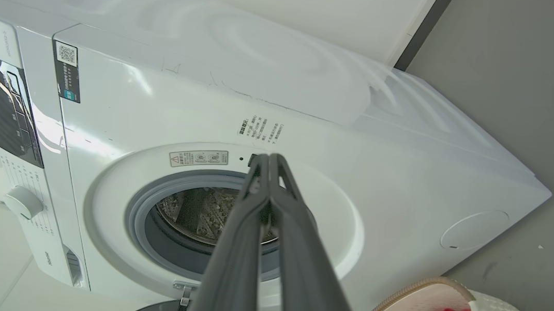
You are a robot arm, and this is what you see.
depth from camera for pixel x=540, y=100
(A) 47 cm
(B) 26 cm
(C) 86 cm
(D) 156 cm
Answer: A
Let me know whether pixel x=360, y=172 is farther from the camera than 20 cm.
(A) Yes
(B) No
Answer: A
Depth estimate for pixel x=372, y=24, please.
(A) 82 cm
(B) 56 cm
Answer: A
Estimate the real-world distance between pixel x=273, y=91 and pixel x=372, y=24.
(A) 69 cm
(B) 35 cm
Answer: A
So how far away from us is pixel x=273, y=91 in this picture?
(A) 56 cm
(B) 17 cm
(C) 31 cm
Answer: C
